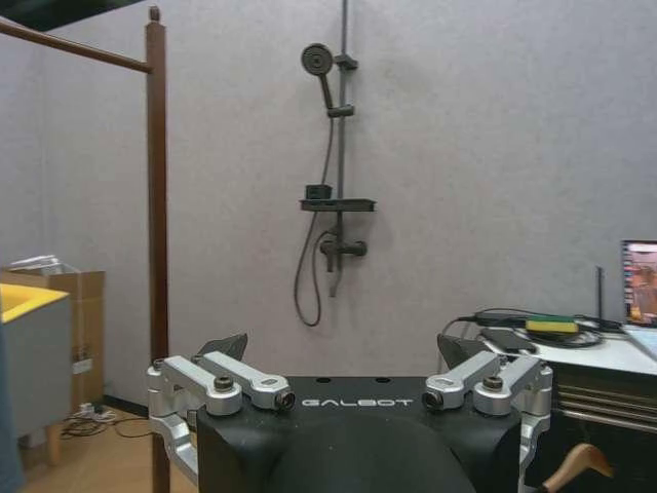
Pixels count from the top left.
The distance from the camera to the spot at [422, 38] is one hundred forty-four centimetres.
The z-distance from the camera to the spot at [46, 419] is one hundred sixty-two centimetres.
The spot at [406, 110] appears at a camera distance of one hundred forty-seven centimetres.
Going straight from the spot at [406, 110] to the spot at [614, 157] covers sixty-eight centimetres.
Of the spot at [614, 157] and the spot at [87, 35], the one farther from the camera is the spot at [87, 35].
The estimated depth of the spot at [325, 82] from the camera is one hundred forty-seven centimetres.
